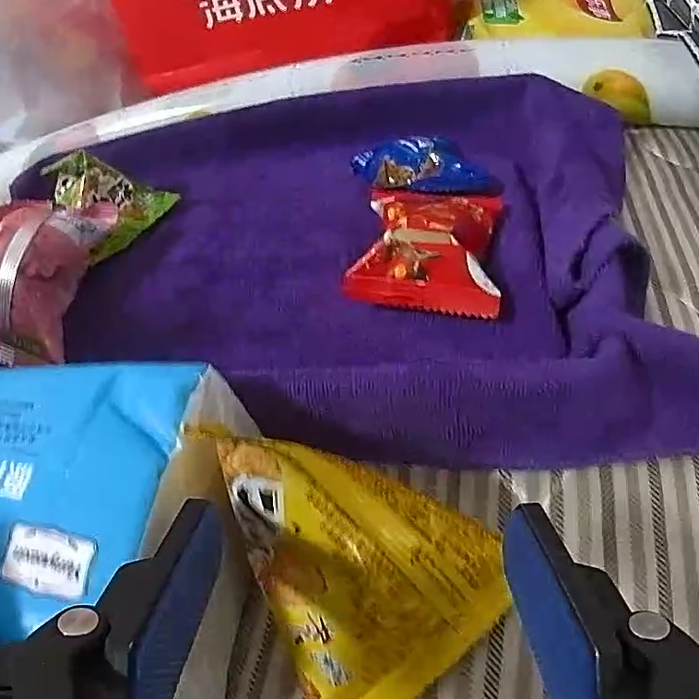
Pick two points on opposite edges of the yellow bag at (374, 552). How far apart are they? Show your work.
Physical size ≈ 5.2 cm
Endpoints: (267, 598), (464, 515)
Size in pixels = √((464 − 267)² + (598 − 515)²) = 214 px
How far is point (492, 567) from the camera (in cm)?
13.3
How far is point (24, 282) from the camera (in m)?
0.218
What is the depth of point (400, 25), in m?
0.306
